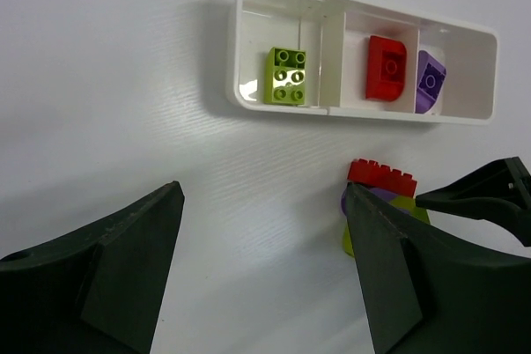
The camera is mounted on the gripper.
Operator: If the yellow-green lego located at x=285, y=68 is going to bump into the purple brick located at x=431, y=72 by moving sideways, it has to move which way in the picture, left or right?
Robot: Right.
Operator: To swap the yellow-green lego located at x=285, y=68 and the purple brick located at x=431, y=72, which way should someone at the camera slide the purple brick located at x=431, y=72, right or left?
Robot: Left.
